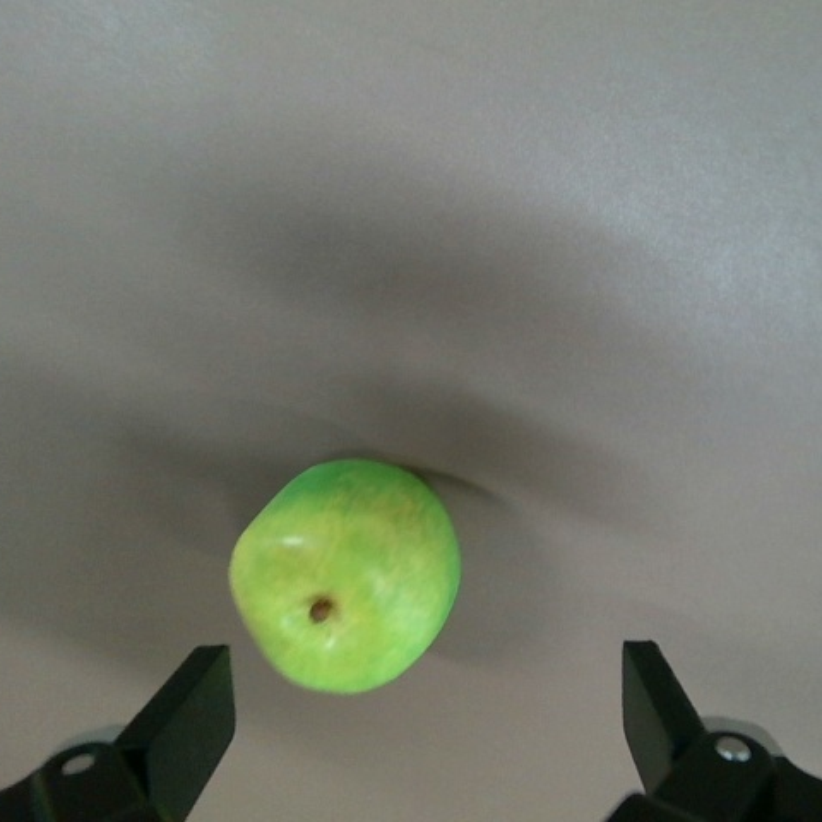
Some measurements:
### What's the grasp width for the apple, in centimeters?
8.0

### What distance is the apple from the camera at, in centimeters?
20.7

